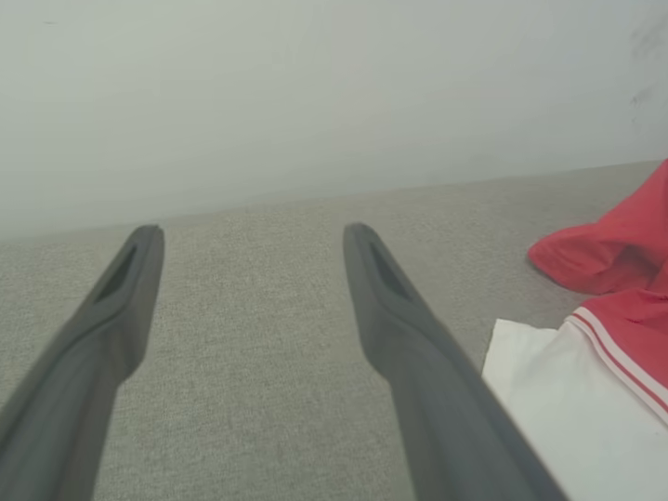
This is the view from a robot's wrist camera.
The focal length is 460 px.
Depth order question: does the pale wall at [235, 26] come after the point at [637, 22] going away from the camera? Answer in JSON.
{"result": false}
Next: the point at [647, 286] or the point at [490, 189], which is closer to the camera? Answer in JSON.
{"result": "point at [647, 286]"}
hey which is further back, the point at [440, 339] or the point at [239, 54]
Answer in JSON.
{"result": "point at [239, 54]"}
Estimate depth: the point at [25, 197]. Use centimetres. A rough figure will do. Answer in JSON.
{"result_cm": 52}
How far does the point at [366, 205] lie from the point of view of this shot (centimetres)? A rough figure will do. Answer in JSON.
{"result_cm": 44}
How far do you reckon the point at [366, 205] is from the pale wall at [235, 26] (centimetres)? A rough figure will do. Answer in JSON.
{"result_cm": 27}
